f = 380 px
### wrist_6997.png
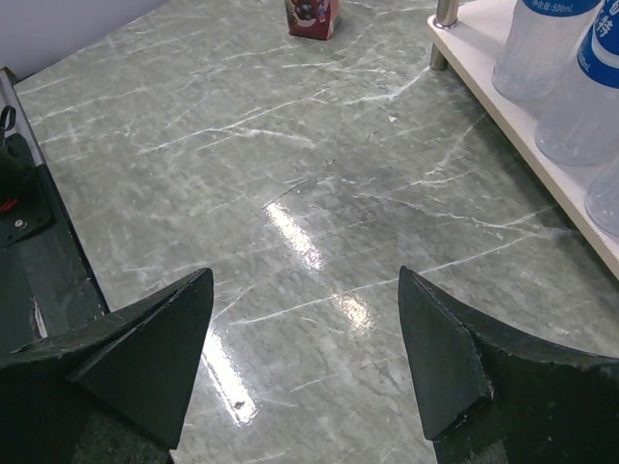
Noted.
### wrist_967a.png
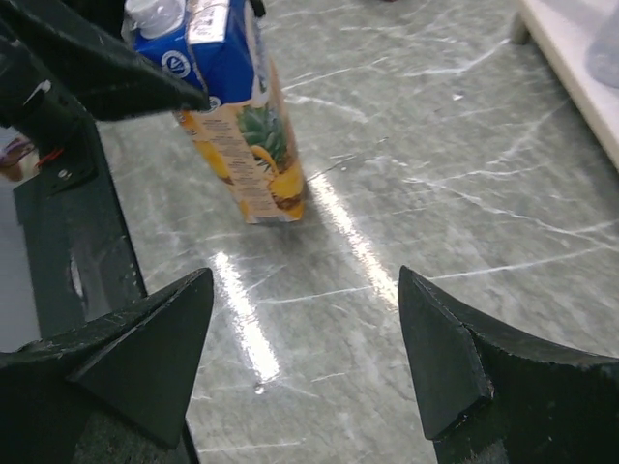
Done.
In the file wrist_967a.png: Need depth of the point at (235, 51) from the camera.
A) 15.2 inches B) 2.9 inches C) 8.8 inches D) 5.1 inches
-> C
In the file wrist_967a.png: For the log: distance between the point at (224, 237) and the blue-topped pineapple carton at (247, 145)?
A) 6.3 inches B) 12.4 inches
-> A
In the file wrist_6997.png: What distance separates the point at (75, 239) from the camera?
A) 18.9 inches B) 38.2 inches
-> A
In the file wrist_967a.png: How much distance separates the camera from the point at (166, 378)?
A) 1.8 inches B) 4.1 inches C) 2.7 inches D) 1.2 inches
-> B
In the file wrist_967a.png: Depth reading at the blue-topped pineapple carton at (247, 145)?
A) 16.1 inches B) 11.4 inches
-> B
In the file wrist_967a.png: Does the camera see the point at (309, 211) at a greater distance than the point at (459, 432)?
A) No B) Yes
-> B
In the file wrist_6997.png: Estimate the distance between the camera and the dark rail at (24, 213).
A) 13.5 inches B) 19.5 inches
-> B
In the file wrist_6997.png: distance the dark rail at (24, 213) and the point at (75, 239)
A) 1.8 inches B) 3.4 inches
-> B
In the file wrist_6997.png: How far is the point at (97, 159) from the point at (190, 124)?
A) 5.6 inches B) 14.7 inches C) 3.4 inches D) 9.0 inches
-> A
